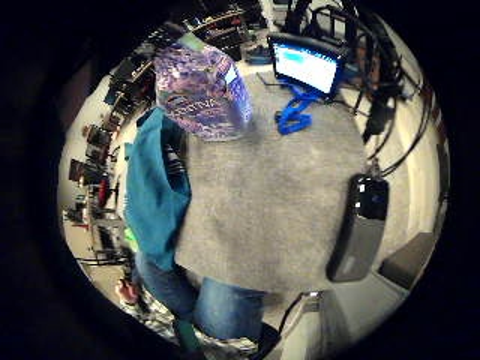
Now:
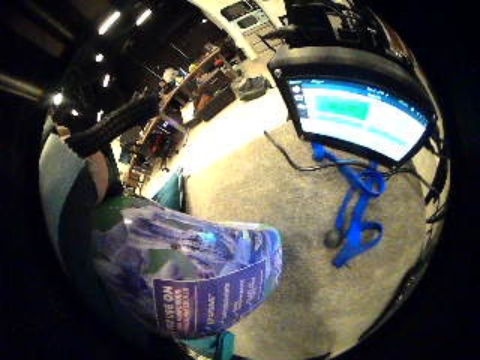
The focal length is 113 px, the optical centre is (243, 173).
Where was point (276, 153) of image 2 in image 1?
[259, 82]
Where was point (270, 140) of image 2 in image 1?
[258, 75]
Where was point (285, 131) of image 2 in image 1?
[269, 74]
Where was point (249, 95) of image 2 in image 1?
[255, 60]
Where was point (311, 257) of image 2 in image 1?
[265, 128]
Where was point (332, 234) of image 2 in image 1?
[278, 114]
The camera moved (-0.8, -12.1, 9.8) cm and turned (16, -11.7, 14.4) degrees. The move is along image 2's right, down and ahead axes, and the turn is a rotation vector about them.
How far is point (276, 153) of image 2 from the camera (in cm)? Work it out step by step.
Same point in image 1: (259, 82)
Lens distortion: too large to triangulate
Estimated depth ≈ 15.0 cm
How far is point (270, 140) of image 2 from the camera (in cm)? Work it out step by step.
Same point in image 1: (258, 75)
Lens distortion: too large to triangulate
Estimated depth ≈ 15.8 cm
